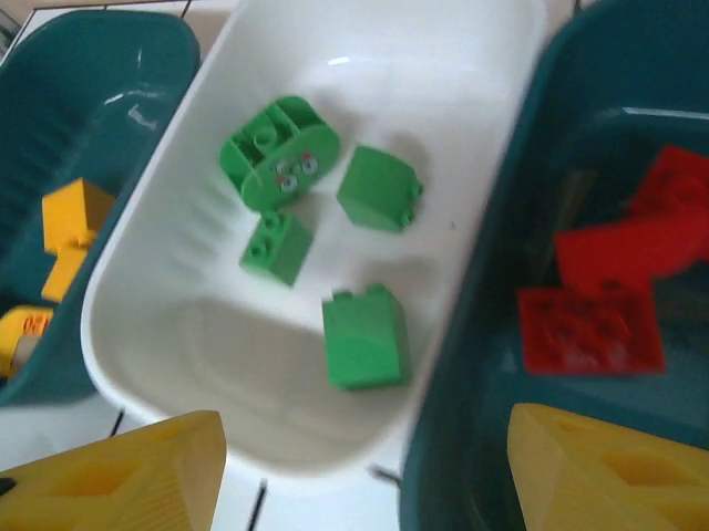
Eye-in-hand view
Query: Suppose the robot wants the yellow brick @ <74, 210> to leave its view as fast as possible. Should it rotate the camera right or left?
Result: Right
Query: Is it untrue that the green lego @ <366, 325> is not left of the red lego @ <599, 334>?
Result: Yes
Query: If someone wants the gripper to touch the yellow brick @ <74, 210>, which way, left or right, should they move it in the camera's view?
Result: Left
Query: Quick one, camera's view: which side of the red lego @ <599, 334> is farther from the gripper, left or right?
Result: Right
